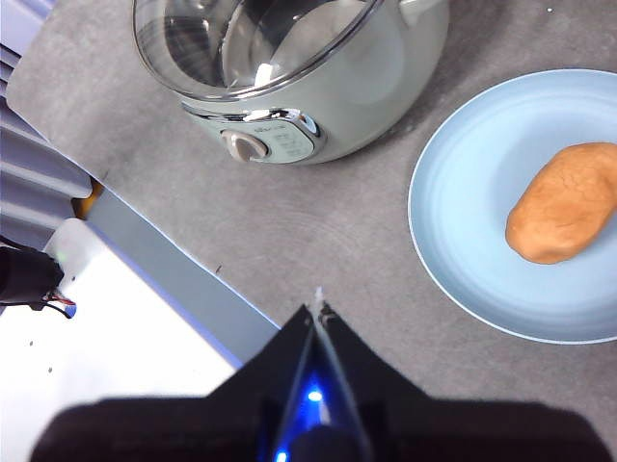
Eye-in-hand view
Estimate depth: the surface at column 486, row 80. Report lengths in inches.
About 14.7 inches
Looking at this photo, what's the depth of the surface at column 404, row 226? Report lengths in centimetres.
About 36.9 centimetres
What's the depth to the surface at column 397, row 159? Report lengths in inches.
About 15.3 inches
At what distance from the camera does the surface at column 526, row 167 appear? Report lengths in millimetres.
About 336 millimetres
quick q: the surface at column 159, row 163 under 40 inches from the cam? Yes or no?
Yes
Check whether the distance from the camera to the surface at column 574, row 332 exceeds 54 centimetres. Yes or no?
No
